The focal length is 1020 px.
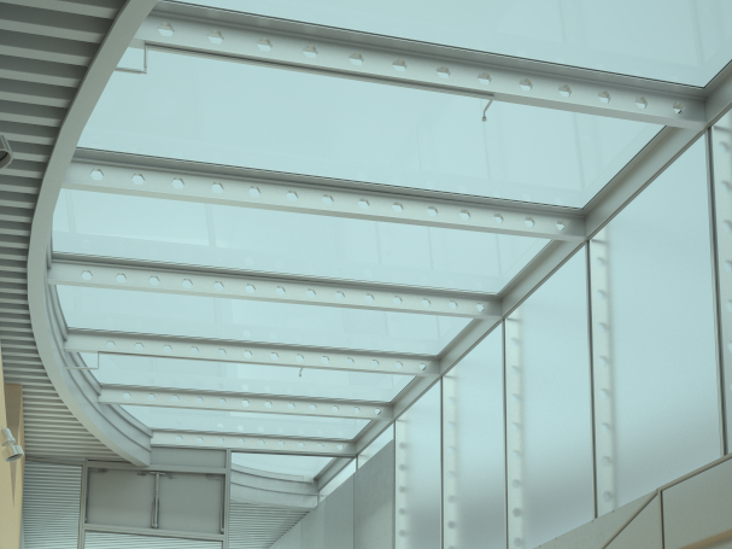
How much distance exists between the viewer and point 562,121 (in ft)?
27.4

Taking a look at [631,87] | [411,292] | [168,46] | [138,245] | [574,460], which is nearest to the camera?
[168,46]

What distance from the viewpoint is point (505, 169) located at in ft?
29.2

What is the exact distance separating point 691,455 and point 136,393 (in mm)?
7692

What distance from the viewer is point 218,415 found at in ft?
46.5

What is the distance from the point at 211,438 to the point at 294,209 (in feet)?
22.4

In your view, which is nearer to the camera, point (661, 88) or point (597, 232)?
point (661, 88)

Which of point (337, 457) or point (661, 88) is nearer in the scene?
point (661, 88)

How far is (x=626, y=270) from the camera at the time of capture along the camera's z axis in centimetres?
881

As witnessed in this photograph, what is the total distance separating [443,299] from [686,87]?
11.6 feet

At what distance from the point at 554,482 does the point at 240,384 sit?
5072mm

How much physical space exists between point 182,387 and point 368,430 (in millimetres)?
3086

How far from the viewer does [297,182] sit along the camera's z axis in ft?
29.2

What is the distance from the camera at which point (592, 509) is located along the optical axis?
8.45m

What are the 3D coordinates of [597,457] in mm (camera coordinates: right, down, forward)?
(1940, 1468, 8584)

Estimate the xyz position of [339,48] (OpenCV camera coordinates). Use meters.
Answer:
(-0.17, -1.35, 7.37)

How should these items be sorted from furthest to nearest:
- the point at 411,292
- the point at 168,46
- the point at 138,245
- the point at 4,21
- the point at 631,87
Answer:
the point at 411,292
the point at 138,245
the point at 631,87
the point at 168,46
the point at 4,21

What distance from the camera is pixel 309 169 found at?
28.7 ft

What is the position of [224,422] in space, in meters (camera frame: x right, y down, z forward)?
(-1.97, 1.98, 14.46)

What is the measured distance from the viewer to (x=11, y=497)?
390 inches

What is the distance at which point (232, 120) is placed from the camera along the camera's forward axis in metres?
8.09

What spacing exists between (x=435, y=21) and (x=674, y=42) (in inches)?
64.2

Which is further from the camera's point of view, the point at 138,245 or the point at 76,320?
the point at 76,320
